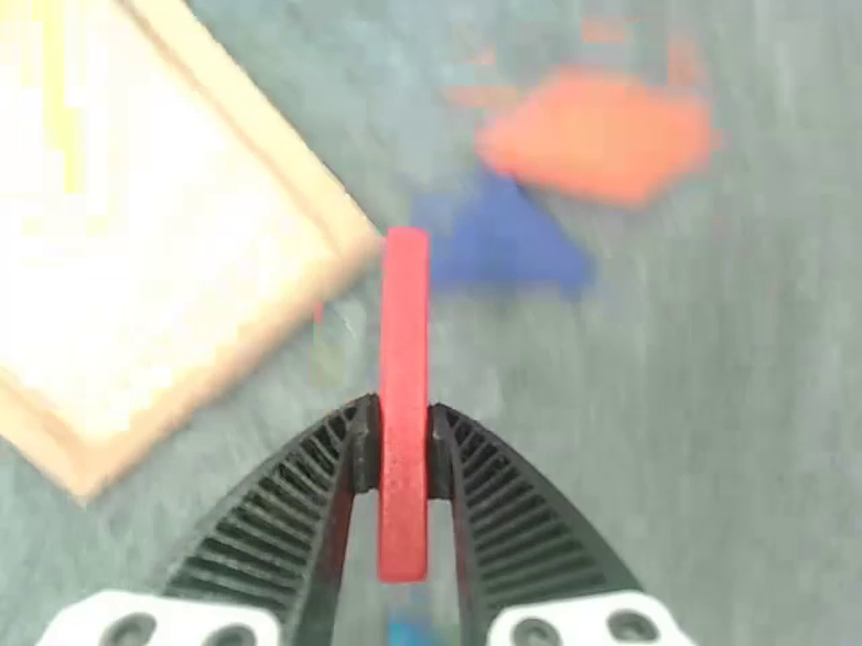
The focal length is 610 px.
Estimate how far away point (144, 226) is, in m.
0.172
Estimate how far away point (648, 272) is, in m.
0.201
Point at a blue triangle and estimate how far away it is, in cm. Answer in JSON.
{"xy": [504, 242], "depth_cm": 19.0}
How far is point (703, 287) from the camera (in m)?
0.205
